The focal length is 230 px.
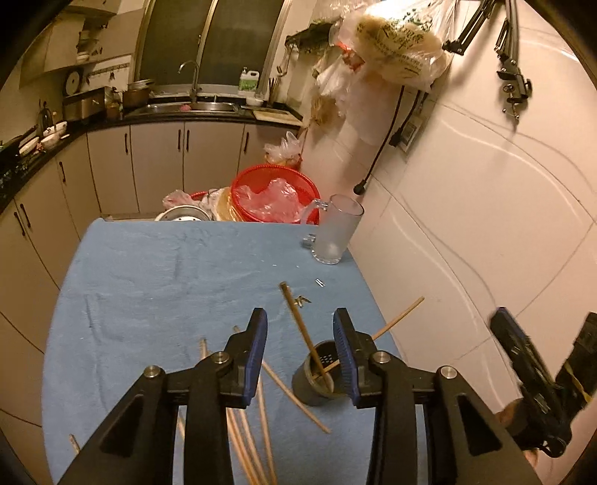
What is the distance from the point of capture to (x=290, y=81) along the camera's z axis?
4.379ft

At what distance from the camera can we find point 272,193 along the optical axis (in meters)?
0.764

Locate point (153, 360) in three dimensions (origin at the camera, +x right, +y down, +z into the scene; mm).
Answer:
(-227, 163, 281)

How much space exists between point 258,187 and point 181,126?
2.377 ft

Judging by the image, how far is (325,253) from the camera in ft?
1.750

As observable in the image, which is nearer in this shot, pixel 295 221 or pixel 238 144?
pixel 295 221

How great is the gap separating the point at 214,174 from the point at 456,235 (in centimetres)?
138.4

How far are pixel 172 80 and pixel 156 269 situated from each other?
1786mm

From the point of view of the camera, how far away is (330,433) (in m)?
0.276

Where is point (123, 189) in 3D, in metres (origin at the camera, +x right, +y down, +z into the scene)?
(-1.207, -0.461, 1.198)

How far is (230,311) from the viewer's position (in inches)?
15.32

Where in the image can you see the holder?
(320, 381)

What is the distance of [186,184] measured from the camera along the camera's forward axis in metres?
1.348

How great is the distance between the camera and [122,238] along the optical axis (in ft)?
1.377

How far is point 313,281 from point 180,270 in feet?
0.920

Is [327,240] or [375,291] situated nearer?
[327,240]

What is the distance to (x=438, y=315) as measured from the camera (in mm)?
436

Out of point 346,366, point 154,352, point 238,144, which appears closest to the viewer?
point 346,366
